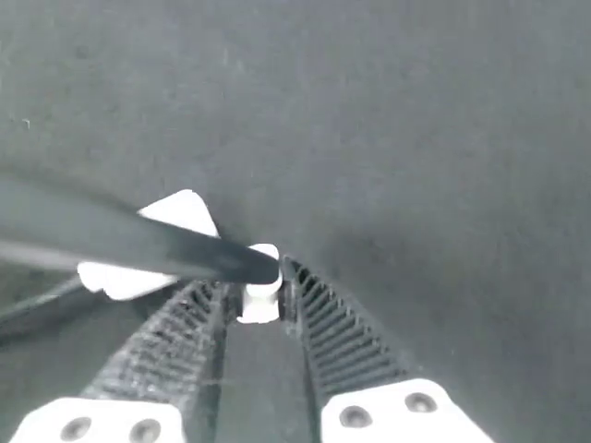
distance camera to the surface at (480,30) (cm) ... 21.0
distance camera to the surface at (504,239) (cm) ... 19.5
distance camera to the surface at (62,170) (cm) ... 19.4
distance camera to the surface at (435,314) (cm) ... 18.9
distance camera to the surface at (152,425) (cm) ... 7.3
